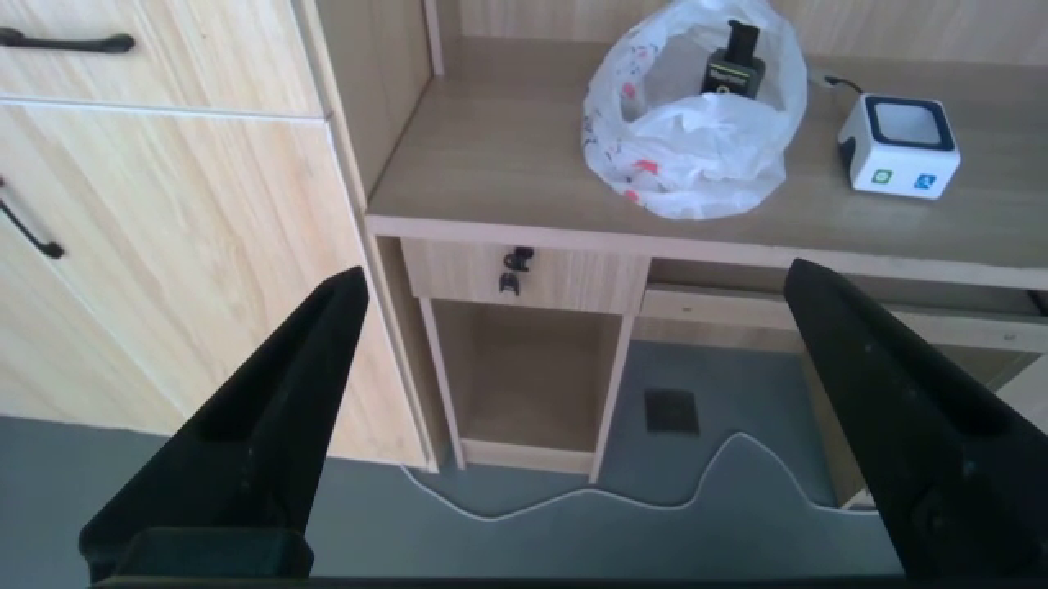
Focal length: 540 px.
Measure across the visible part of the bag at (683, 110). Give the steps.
Actual span ≈ 22.6 cm
Opposite edges: (582, 110), (804, 110)
Span in pixels = 804 - 582 = 222 px
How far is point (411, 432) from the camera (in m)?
0.85
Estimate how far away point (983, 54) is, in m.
0.75
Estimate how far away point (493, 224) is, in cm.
53.4
